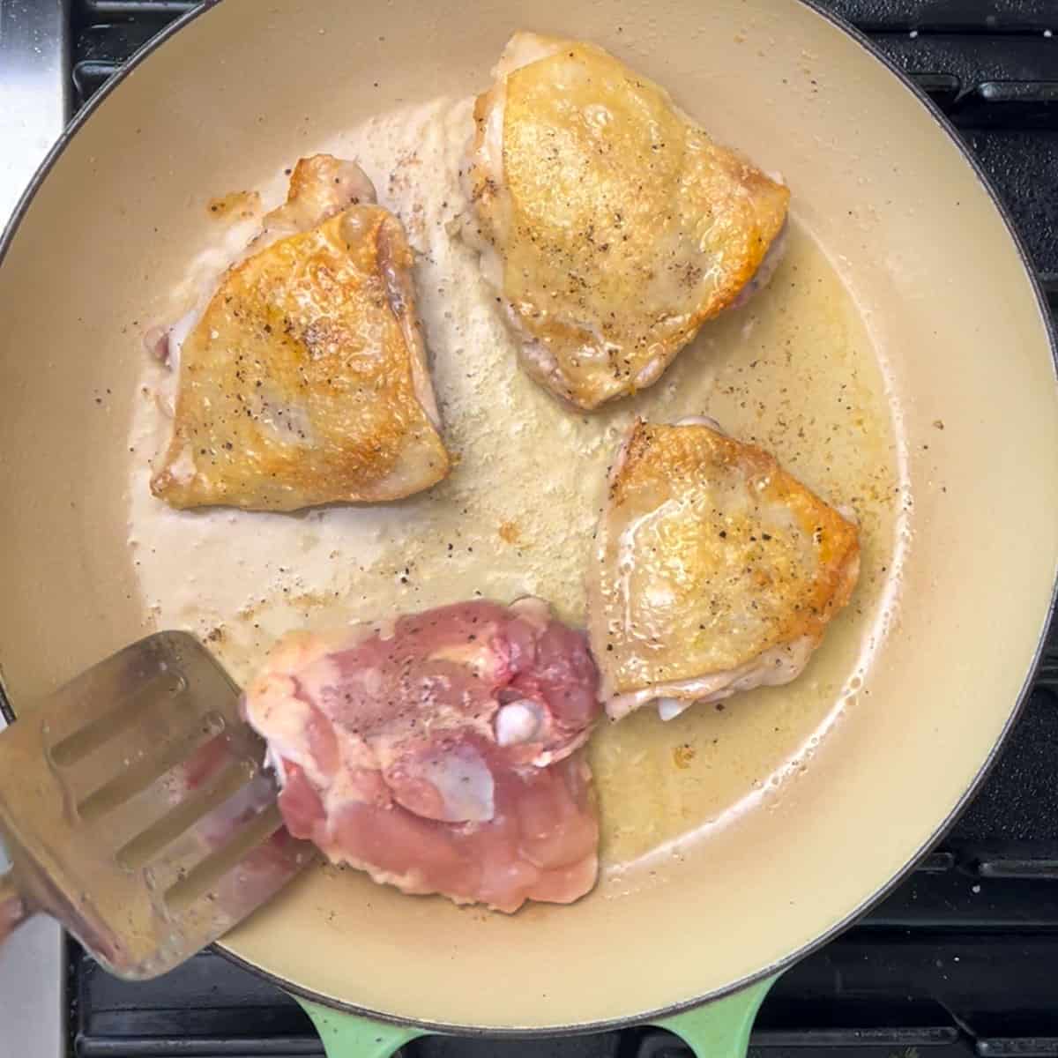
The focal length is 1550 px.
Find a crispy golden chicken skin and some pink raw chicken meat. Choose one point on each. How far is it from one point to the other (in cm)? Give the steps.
Crispy golden chicken skin: at (605, 217), depth ≈ 49.2 cm
Pink raw chicken meat: at (441, 751), depth ≈ 50.9 cm
Offset across the image ≈ 18.0 cm
Depth offset = 50.9 − 49.2 = 1.7 cm
Straight-line distance = √(offset across the image² + depth offset²) = √(18.0² + 1.7²) = 18.1 cm
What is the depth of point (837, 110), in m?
0.511
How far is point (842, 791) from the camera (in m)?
0.529
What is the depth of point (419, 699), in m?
0.509
